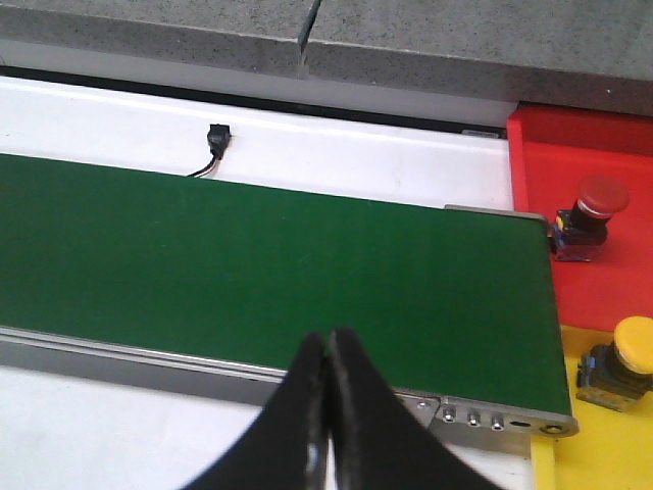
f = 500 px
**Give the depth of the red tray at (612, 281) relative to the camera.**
~0.418 meters

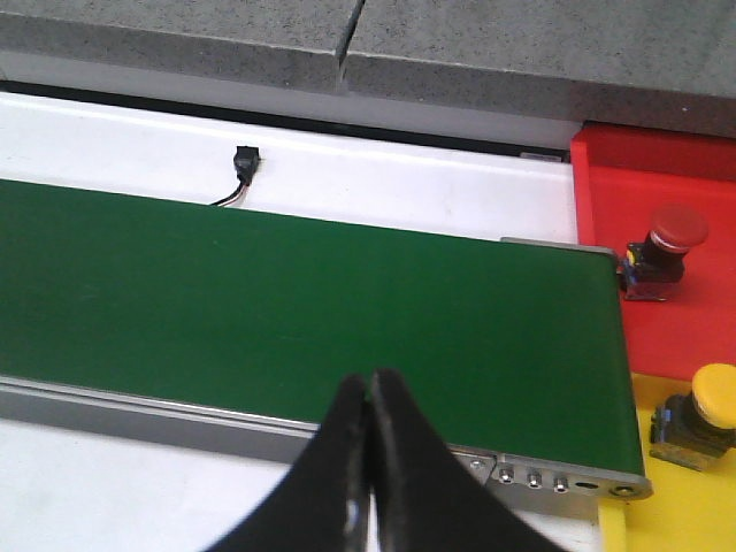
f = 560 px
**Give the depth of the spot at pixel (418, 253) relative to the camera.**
~0.371 meters

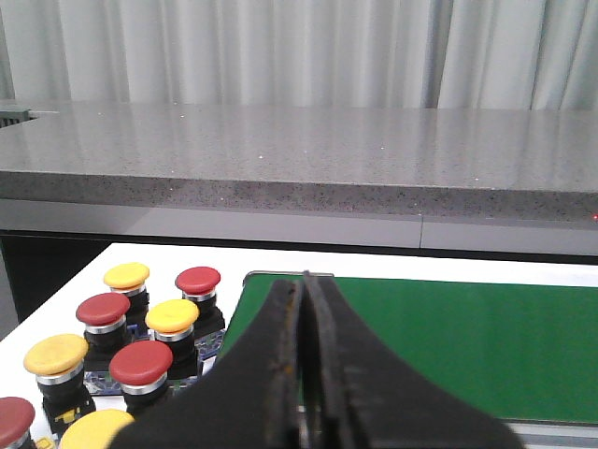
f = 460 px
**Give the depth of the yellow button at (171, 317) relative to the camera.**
~0.341 meters

